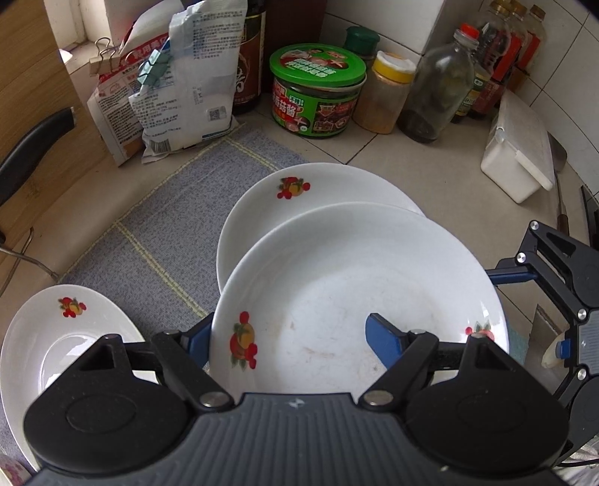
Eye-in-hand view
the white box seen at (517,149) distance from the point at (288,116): 29.3 cm.
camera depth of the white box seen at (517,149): 25.5 cm.
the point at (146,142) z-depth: 24.6 cm.
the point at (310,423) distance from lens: 5.2 cm.
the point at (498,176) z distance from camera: 30.8 cm.
